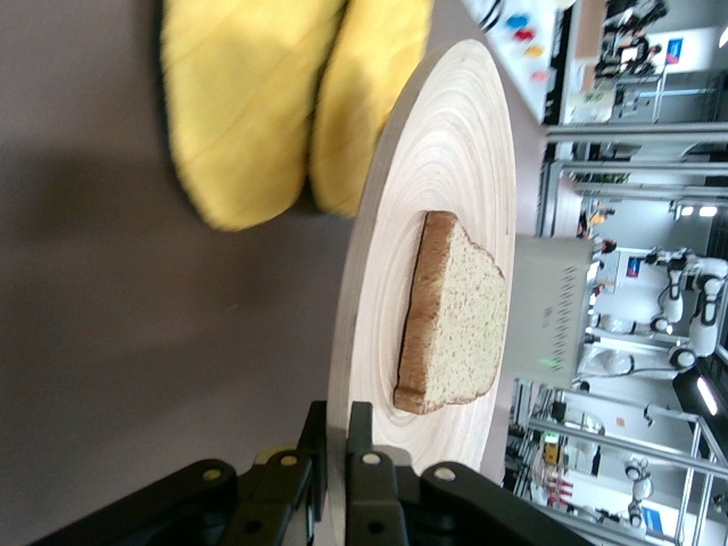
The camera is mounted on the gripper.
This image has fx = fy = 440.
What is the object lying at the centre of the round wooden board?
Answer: It is a slice of bread.
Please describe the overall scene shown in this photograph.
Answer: The photograph, which appears rotated onto its side, shows a brownish-grey surface holding a round wooden board with a piece of food on it, beside a pair of padded yellow items. Black gripper fingers reach in from the bottom edge and are positioned around the rim of the board. The background is a bright indoor workspace with white robotic arms, metal frames and other equipment.
What's the z-distance of the surface at (476,366) from the camera? I need it in cm.
Answer: 32.1
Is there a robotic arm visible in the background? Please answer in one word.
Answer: Yes
Going by depth from the camera, is the toast at (461,317) the nearer one relative to the surface at (282,21)?
Answer: no
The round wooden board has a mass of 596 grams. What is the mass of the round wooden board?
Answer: The round wooden board has a mass of 596 grams.
